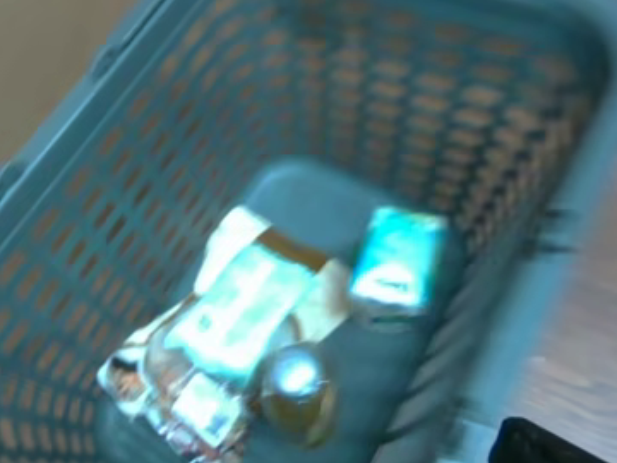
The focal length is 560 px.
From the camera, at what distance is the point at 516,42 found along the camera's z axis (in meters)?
0.378

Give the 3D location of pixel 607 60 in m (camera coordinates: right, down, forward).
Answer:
(0.158, -0.091, 0.328)

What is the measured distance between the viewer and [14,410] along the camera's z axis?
0.367m

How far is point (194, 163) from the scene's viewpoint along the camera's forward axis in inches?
19.08

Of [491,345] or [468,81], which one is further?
[468,81]

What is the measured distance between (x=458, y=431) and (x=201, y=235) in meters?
0.354

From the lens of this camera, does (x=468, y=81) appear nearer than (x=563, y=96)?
No

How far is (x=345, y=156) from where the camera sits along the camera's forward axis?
560 mm

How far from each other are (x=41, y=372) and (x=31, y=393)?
1.7 centimetres

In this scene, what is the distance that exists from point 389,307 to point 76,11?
354 mm

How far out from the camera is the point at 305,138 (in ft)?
1.857

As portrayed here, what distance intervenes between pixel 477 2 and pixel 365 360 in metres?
0.294

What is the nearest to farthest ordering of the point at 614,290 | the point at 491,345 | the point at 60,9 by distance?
the point at 491,345
the point at 60,9
the point at 614,290

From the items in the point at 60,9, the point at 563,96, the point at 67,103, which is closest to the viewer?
the point at 67,103

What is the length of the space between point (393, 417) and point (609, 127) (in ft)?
0.941

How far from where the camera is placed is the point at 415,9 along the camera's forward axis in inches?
15.56

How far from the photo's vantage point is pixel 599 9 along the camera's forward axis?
1.088ft

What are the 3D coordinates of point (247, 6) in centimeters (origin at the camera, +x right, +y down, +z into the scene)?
(-4.9, -17.8, 44.1)

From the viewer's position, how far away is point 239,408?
17.93 inches

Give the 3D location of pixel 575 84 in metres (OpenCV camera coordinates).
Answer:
(0.156, -0.087, 0.362)

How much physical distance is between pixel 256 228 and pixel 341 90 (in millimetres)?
157

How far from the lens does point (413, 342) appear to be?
1.671ft

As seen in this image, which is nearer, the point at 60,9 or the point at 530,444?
the point at 530,444
